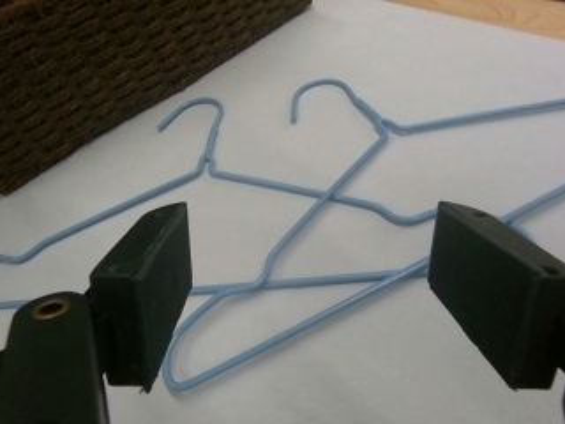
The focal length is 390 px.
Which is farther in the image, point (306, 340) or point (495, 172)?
point (495, 172)

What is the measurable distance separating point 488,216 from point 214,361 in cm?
16.2

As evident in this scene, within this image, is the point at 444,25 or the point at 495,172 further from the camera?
the point at 444,25

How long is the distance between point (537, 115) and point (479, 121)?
0.037 meters

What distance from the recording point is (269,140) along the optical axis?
12.03 inches

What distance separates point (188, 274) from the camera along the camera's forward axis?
9.6 centimetres

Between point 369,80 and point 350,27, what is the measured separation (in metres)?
0.096

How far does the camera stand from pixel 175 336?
0.705ft

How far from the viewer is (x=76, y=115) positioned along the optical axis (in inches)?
12.94

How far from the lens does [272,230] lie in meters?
0.250

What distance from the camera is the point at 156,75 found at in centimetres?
35.3

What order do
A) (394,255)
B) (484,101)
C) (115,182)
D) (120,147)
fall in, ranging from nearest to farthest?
(394,255)
(484,101)
(115,182)
(120,147)

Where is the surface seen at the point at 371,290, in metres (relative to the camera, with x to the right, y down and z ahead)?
(0.048, 0.043, 0.210)

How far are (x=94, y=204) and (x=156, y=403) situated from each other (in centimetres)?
16.9

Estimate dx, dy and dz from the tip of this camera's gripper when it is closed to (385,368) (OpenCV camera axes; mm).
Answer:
(43, 69, 74)

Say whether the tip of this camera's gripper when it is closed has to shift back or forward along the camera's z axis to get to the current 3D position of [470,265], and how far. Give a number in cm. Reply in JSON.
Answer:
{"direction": "back", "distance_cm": 2.7}

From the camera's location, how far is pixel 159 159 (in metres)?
0.317

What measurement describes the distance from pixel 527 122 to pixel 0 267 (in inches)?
15.31

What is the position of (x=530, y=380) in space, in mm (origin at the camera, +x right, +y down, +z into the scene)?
(47, 32, 73)

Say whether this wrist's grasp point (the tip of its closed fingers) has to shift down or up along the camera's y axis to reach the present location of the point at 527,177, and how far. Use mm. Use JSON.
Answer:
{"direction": "up", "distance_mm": 28}

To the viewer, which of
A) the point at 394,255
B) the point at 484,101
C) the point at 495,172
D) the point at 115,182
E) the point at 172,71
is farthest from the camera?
the point at 172,71

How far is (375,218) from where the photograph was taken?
242 millimetres

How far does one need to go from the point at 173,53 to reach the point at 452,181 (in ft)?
0.878

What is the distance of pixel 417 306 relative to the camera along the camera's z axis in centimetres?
20.2

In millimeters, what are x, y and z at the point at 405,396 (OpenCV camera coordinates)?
(57, 85, 177)

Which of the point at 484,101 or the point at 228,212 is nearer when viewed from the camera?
the point at 228,212

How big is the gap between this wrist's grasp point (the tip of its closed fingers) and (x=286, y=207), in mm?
148
